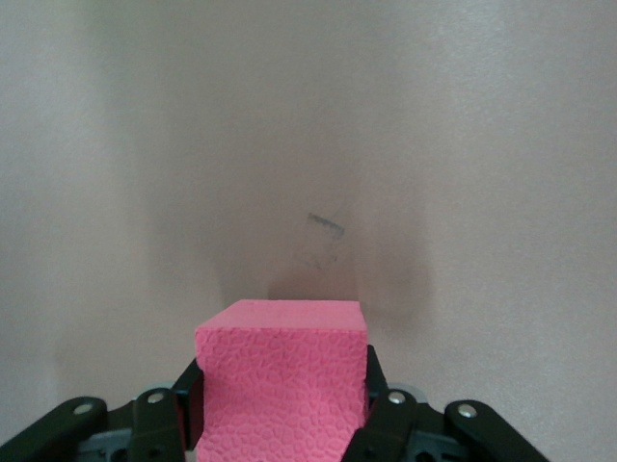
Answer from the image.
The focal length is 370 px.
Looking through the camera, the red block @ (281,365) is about 13 centimeters away.
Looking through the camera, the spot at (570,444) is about 16 centimeters away.
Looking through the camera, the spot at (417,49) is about 17 centimeters away.
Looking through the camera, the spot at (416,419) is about 11 centimeters away.
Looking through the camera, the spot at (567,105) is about 16 centimeters away.
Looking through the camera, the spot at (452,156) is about 17 centimeters away.
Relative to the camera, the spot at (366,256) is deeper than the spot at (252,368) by 5 centimeters.
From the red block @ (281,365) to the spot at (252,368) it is 1 centimeter.
